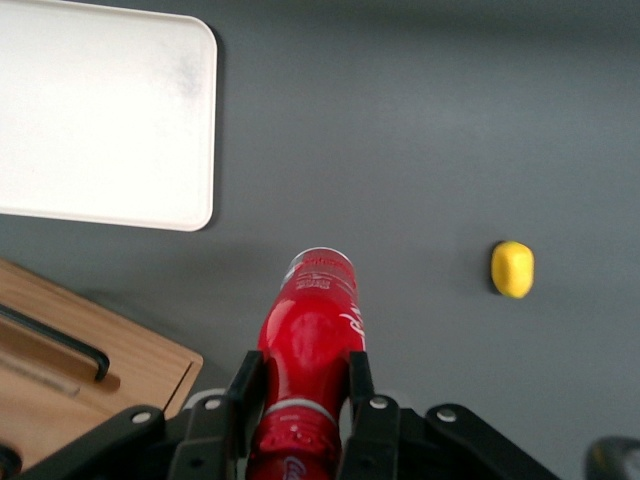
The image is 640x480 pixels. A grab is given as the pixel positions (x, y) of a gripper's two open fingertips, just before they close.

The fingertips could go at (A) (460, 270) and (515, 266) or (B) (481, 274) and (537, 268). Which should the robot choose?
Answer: B

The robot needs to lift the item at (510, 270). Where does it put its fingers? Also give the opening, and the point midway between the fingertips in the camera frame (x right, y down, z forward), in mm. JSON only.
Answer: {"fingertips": [[480, 265], [539, 266]], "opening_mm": 86, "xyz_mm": [265, 36, 548]}

